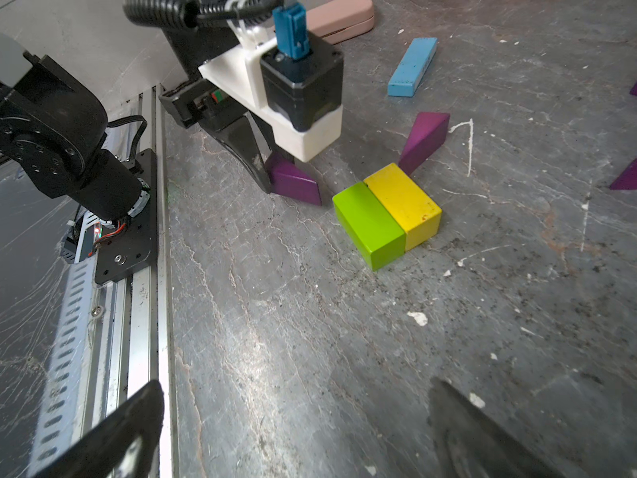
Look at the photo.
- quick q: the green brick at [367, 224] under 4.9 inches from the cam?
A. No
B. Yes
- A. No
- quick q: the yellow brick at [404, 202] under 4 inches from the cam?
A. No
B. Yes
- A. No
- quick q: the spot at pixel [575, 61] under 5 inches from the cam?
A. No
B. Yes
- A. No
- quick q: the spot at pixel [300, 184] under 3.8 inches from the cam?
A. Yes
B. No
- B. No
